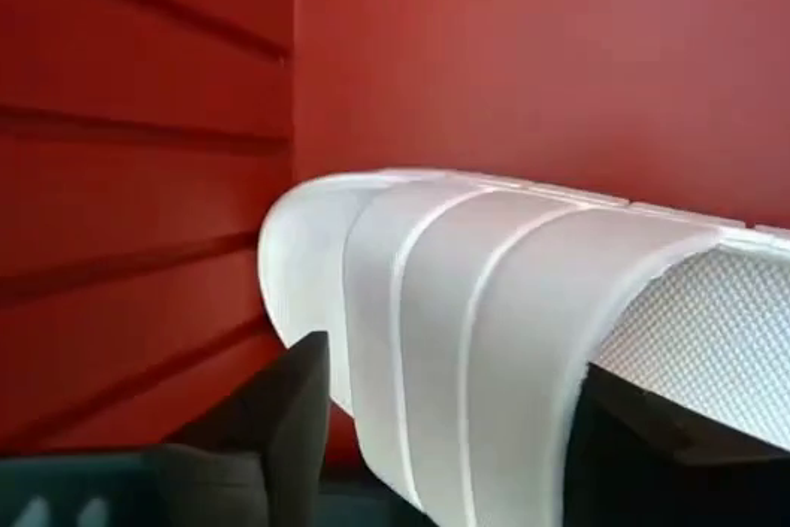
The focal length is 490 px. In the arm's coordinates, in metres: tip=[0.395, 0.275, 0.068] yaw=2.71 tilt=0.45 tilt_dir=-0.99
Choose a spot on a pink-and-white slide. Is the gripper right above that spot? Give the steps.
Pink-and-white slide: at (523, 348)
Spot straight below the gripper: (421, 347)
Offset right in the picture ≈ 0.023 m
Offset up in the picture ≈ 0.006 m
Picture right, in the arm's axes = (cos(yaw), sin(yaw)) = (cos(2.71), sin(2.71)) = (-0.908, 0.418)
Picture up, in the arm's axes = (-sin(yaw), cos(yaw)) = (-0.418, -0.908)
Move = offset right * picture right + offset up * picture up = 0.023 * (-0.908, 0.418) + 0.006 * (-0.418, -0.908) = (-0.023, 0.004) m
Target = tip + move = (0.395, 0.275) + (-0.023, 0.004) = (0.372, 0.279) m
Distance to move = sqrt((-0.023)^2 + 0.004^2) = 0.023 m
Lined up (within 0.02 m)? 0.023 >= 0.02, so no
